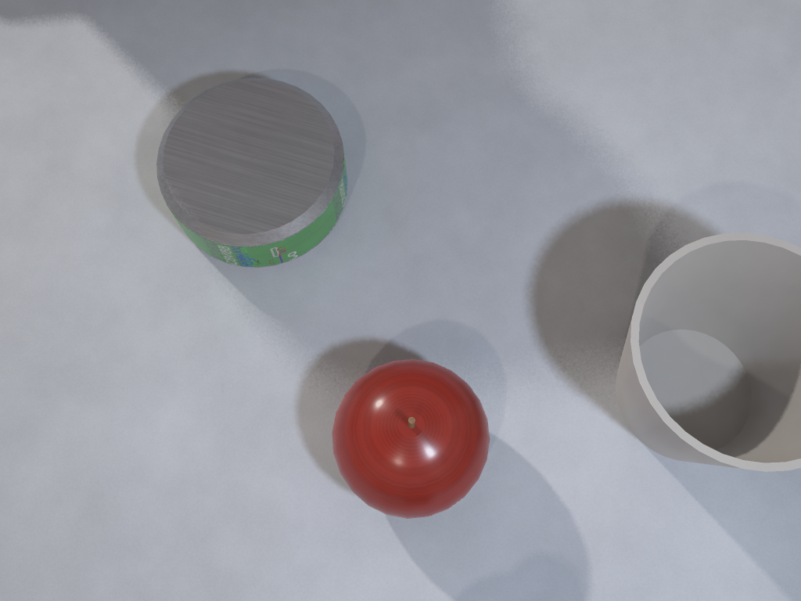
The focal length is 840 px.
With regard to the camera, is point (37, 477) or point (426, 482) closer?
point (426, 482)

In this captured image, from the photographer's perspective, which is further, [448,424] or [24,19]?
[24,19]

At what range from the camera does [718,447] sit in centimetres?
36.7

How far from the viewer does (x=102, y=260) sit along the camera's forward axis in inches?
15.71

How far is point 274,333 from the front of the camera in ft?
1.272

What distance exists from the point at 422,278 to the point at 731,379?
14.7 cm

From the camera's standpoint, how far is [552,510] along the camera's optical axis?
0.363 m

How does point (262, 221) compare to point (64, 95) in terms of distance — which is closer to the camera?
point (262, 221)

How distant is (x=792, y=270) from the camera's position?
32.3 centimetres

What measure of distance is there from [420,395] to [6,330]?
203 mm

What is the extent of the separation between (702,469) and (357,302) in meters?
0.170

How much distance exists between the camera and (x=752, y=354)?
370 millimetres

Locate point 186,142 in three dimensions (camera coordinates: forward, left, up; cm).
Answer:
(37.9, 9.7, 7.1)

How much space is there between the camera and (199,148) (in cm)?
37.8

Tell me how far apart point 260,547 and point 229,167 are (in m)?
0.167

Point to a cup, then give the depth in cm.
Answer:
(718, 355), 38.0 cm

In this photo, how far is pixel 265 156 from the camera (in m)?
0.377

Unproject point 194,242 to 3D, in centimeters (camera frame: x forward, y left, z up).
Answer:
(39.4, 9.7, 2.7)
